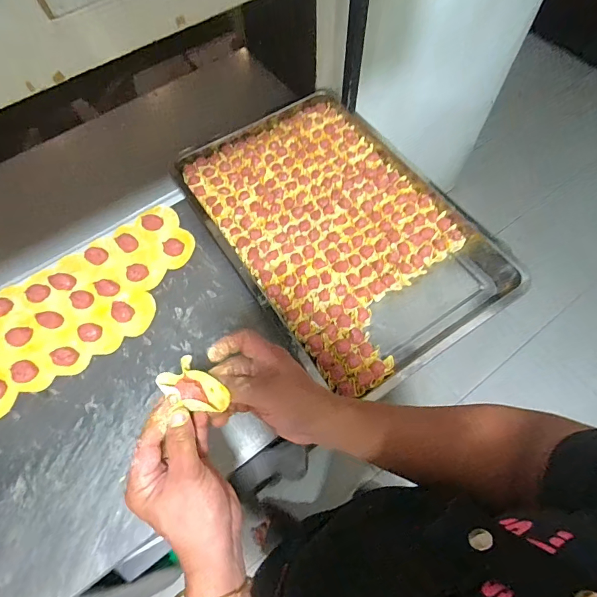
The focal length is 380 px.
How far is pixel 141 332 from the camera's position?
646mm

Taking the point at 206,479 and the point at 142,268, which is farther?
the point at 142,268

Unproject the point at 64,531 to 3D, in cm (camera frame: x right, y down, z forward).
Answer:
(-31.5, 31.4, 51.7)

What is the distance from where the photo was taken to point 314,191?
0.725 metres

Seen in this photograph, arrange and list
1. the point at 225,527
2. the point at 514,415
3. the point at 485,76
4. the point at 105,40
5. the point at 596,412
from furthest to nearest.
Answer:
the point at 596,412, the point at 485,76, the point at 105,40, the point at 514,415, the point at 225,527

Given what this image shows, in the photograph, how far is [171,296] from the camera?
673mm

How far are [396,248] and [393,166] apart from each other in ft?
0.642

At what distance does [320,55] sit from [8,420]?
2.766 ft

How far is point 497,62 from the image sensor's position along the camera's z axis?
1171 mm

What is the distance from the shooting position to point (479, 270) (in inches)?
26.29

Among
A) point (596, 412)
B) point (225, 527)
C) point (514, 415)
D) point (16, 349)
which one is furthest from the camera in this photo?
point (596, 412)

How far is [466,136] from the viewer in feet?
4.755

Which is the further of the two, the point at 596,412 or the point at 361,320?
the point at 596,412

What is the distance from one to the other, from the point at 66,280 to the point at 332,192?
507 millimetres

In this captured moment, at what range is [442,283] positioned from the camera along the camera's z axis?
68.1 centimetres

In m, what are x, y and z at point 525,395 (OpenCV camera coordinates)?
(0.973, 0.416, 1.646)

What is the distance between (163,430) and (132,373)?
0.302 metres

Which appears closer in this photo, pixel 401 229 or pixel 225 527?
pixel 225 527

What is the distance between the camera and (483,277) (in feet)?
2.170

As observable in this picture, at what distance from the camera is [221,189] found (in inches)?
28.78

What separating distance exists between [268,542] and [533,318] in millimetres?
1240

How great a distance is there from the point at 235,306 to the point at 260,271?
7.4cm

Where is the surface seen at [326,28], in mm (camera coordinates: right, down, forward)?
(53, -506, 721)
